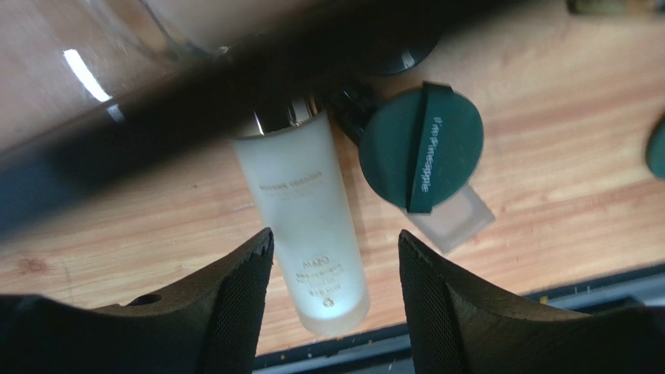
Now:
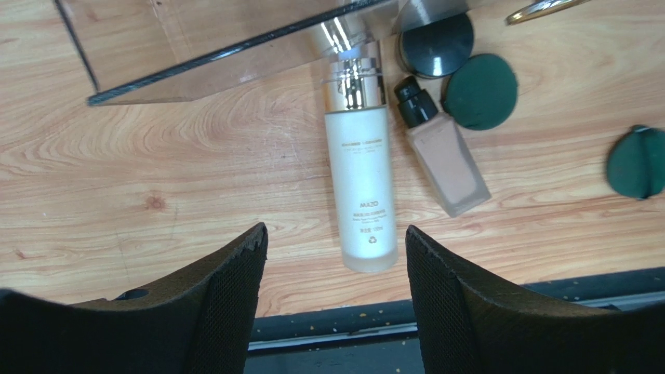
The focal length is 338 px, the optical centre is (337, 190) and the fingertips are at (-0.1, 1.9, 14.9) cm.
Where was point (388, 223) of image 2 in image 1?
[348, 277]
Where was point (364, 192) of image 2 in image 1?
[307, 248]
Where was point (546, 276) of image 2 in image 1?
[556, 282]
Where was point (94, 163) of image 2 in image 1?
out of view
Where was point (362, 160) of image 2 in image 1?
[295, 207]
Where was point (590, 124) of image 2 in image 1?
[633, 90]
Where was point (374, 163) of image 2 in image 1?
[313, 209]
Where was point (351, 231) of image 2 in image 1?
[299, 292]
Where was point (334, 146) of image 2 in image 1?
[253, 185]
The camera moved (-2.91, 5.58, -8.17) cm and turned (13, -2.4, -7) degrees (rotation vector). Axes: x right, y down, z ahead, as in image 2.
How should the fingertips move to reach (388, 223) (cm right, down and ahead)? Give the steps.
Same point in image 1: (348, 277)
Lens distortion: small
With the camera's turn undone = (348, 277) rotated by (-13, 2.4, 7) degrees = (347, 367)
Shift in y = 367 - 223 = 144 px
Pixels from centre = 367 - 190 = 177 px
Depth = (focal length × move down - pixels from centre × move ahead) / shift = (338 × 5.58 - 177 × (-8.17)) / 144 = (1886.04 - (-1446.09)) / 144 = 3332.13 / 144 = 23.1 cm
Right of the camera = (x - centre x) × depth / focal length = (388 - 337) × 23.1 / 338 = 3.5 cm
Down from the camera = (y - centre y) × depth / focal length = (223 - 190) × 23.1 / 338 = 2.3 cm
From the fingertips = (right, down, depth) - fingertips = (3.5, 2.3, 23.1) - (-0.1, 1.9, 14.9) = (3.6, 0.4, 8.2) cm
Between the fingers? no
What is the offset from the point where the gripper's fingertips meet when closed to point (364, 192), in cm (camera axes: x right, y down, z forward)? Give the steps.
Same point in image 1: (307, 248)
Lens distortion: small
With the camera's turn undone = (307, 248) rotated by (-13, 2.4, 7) degrees = (308, 327)
Shift in y = 327 - 192 = 135 px
Pixels from centre = 327 - 190 = 137 px
Depth = (focal length × move down - pixels from centre × move ahead) / shift = (338 × 5.58 - 137 × (-8.17)) / 135 = (1886.04 - (-1119.29)) / 135 = 3005.33 / 135 = 22.3 cm
Right of the camera = (x - centre x) × depth / focal length = (364 - 337) × 22.3 / 338 = 1.8 cm
Down from the camera = (y - centre y) × depth / focal length = (192 - 190) × 22.3 / 338 = 0.1 cm
From the fingertips = (right, down, depth) - fingertips = (1.8, 0.1, 22.3) - (-0.1, 1.9, 14.9) = (1.9, -1.8, 7.4) cm
Between the fingers? no
